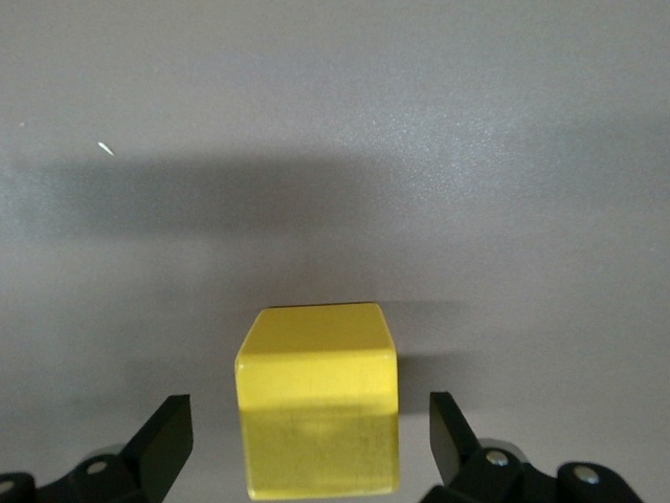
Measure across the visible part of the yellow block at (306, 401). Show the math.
Actual size ≈ 4.9 cm
Opposite edges: (239, 405), (397, 397)
Apparent size = sqrt((397 - 239)^2 + (405 - 397)^2) = 158 px
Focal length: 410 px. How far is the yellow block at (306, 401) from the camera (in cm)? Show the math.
Depth = focal length * actual size / apparent size = 410 * 4.9 / 158 = 12.7 cm
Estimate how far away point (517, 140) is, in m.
0.159
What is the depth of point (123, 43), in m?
0.151
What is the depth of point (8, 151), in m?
0.157
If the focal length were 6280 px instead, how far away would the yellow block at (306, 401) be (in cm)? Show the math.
Depth = focal length * actual size / apparent size = 6280 * 4.9 / 158 = 194.8 cm
